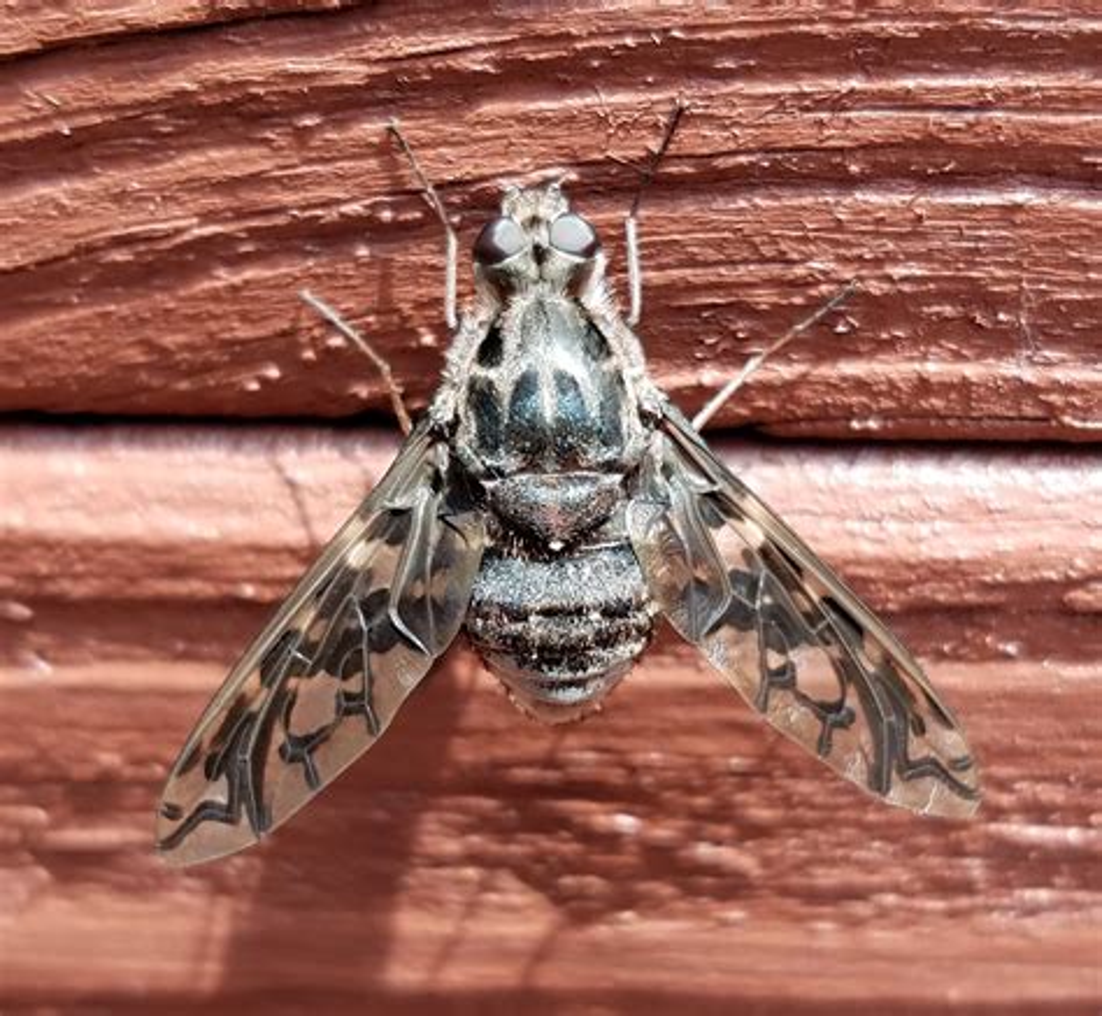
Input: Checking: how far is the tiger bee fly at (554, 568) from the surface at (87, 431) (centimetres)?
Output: Looks like 1.6 centimetres.
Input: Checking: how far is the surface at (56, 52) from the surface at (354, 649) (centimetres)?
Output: Looks like 2.0 centimetres.
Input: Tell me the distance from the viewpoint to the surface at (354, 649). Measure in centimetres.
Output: Somewhere near 8.5 centimetres.
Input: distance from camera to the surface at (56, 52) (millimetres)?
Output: The camera is 81 millimetres from the surface at (56, 52).
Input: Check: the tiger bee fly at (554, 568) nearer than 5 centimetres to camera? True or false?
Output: False
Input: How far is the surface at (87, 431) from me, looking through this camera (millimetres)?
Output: Maybe 88 millimetres.
